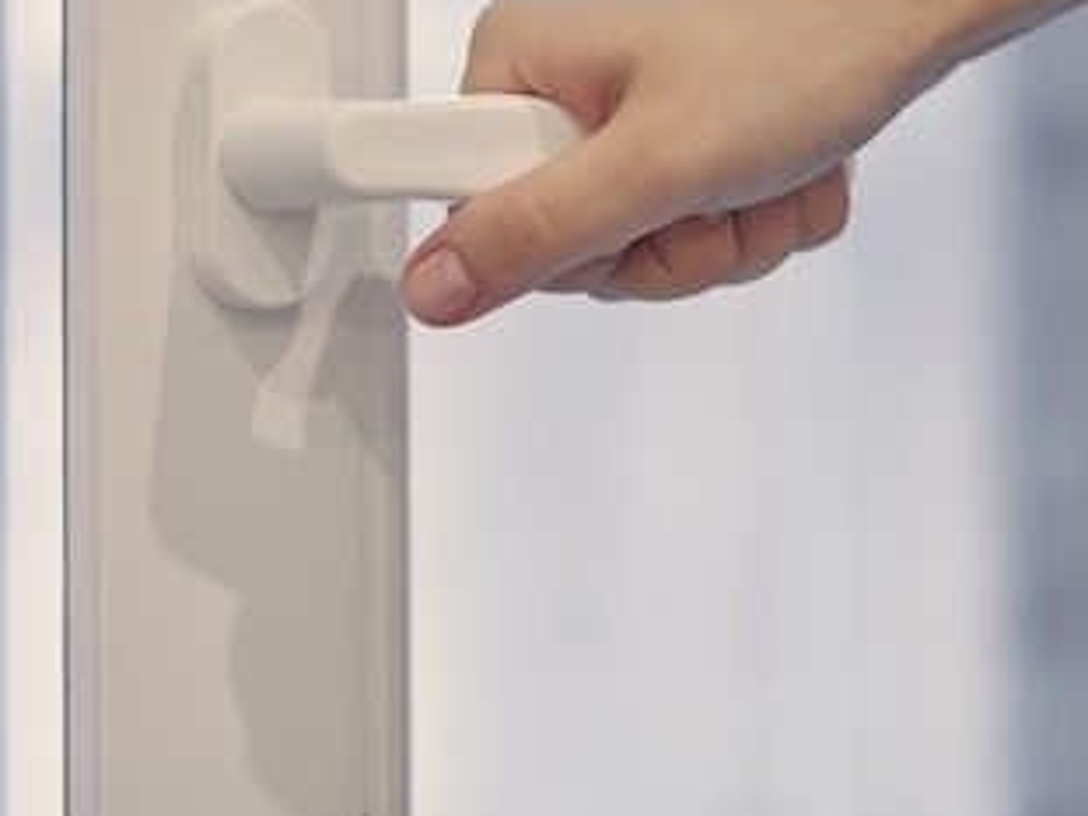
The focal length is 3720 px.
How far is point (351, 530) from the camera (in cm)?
86.6
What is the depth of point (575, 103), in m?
0.808
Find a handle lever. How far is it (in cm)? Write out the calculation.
Pixel: (327, 152)
Edges: (204, 166), (575, 120)
Span in pixels = sqrt((575 - 204)**2 + (166 - 120)**2) = 374 px
Physical span ~ 8.3 cm
Distance = focal length * physical span / span in pixels = 3720 * 8.3 / 374 = 82.6 cm
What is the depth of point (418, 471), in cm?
87.6
